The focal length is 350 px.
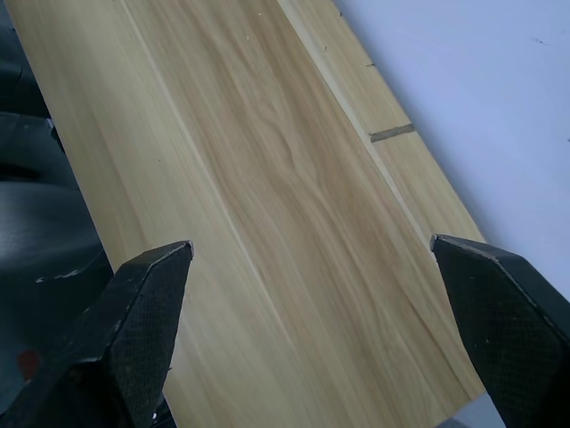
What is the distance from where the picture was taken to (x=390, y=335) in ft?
0.974

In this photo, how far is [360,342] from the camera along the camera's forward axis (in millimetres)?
292

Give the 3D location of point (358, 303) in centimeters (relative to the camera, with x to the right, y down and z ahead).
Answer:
(6.3, 7.9, 30.2)

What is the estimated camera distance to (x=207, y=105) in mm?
344

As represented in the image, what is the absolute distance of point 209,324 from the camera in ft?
0.933

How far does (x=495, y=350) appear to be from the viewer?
75 millimetres

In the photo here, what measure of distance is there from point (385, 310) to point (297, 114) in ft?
0.667

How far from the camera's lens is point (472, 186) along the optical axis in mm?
327

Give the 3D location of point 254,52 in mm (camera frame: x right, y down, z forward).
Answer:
(-33, -169, 365)

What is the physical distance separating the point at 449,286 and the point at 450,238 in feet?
0.046

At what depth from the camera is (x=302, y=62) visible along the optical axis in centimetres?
36.4

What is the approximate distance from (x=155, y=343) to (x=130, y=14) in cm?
39.9

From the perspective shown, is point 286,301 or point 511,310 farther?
point 286,301

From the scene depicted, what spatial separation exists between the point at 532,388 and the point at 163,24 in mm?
418

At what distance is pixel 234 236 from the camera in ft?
1.012

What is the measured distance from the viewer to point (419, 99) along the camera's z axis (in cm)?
34.6

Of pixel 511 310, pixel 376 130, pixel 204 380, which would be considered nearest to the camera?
pixel 511 310

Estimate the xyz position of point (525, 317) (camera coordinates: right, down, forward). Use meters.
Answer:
(0.045, 0.020, 0.065)

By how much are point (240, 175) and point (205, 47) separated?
14.8 centimetres

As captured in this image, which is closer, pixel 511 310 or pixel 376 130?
pixel 511 310

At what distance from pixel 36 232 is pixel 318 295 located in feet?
0.984

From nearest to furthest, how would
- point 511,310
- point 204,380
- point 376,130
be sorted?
point 511,310 < point 204,380 < point 376,130

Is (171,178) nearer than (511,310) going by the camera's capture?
No
